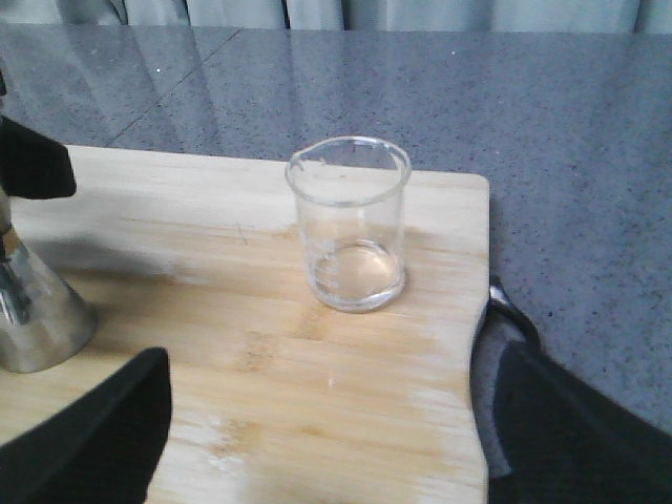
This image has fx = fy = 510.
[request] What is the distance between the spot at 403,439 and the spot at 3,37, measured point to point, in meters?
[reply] around 0.705 meters
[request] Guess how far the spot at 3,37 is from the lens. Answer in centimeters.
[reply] around 63.2 centimeters
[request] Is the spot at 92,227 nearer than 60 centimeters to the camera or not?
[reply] yep
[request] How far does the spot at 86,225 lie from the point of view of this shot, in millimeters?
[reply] around 281 millimeters
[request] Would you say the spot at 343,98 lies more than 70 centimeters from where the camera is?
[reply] nope
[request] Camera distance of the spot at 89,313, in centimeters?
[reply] around 22.2 centimeters
